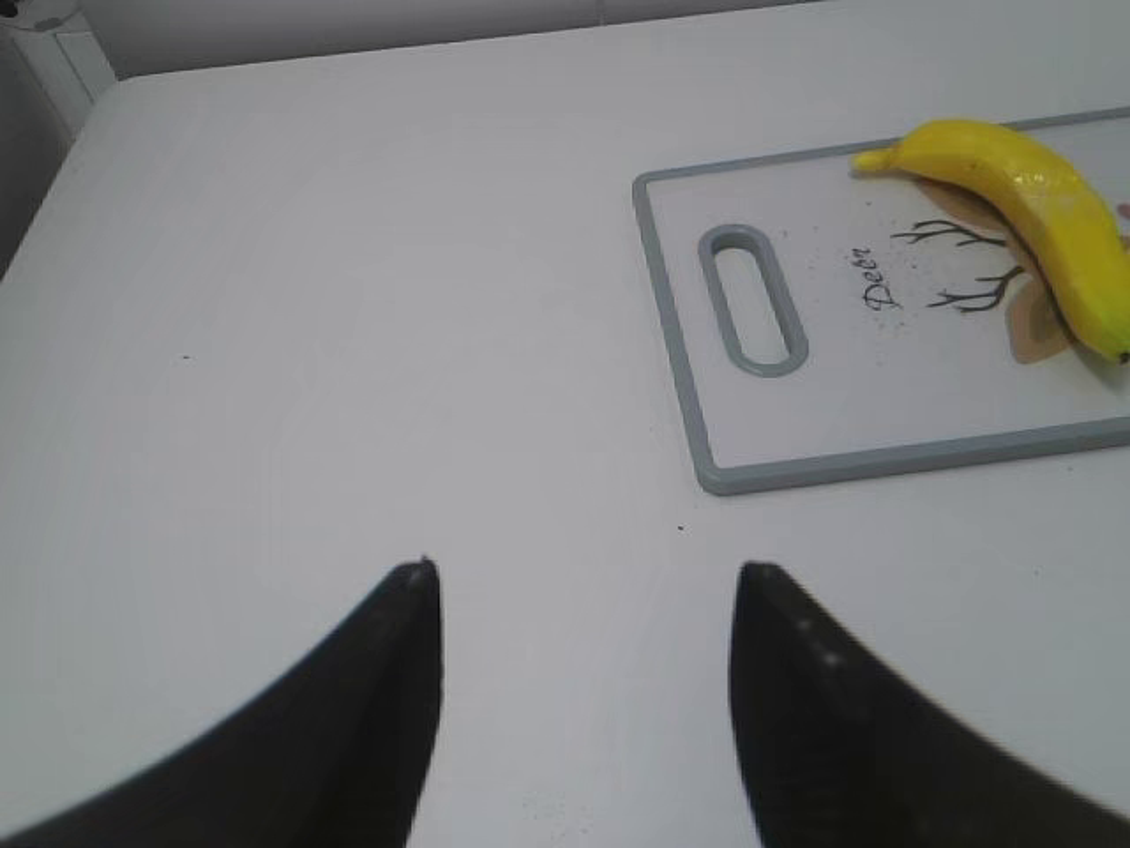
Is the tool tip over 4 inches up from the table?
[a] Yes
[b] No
a

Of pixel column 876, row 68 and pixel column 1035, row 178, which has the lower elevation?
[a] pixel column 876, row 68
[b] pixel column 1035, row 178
a

